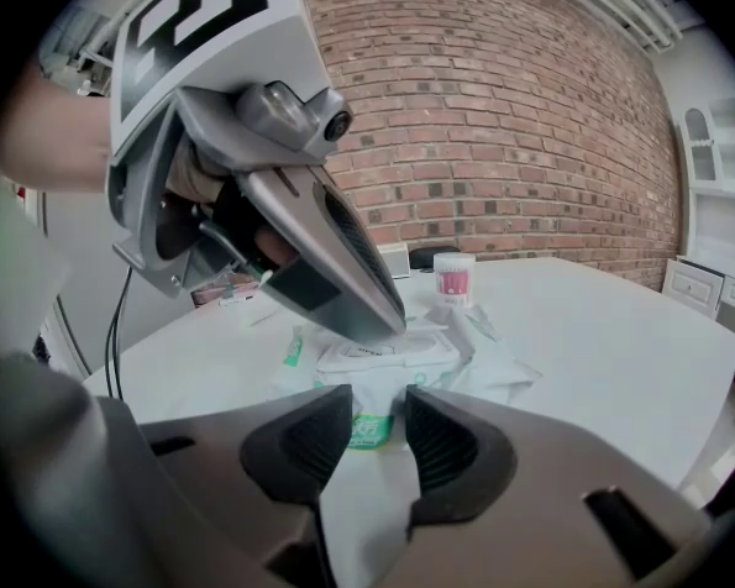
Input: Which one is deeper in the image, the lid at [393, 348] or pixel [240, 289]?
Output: Between the lid at [393, 348] and pixel [240, 289], the one that lies farther from the camera is pixel [240, 289].
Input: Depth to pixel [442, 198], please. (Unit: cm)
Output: The camera is separated from pixel [442, 198] by 49 cm.
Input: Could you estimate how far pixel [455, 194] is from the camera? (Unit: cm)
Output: Pixel [455, 194] sits 49 cm from the camera.
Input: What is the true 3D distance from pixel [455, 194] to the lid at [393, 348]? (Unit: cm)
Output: Straight-line distance, pixel [455, 194] to the lid at [393, 348]: 55 cm.
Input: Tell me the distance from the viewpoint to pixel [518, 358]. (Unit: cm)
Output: From the lens, pixel [518, 358] is about 14 cm away.
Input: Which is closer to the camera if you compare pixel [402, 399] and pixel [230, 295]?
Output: Pixel [402, 399] and pixel [230, 295] differ in depth, and the closer of them is pixel [402, 399].
